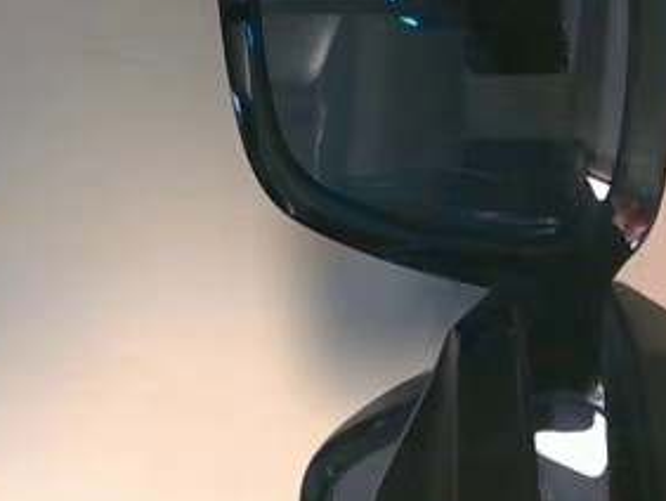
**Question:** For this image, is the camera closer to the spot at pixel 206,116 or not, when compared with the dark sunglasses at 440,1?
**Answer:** nope

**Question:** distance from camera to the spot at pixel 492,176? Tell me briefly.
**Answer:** 4.7 inches from the camera.

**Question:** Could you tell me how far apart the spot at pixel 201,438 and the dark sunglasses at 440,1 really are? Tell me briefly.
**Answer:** Approximately 4.1 inches.

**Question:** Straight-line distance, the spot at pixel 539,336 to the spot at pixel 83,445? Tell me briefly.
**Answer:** Estimated: 3.7 inches.

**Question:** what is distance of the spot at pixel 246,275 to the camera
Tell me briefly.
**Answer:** Roughly 7.2 inches.

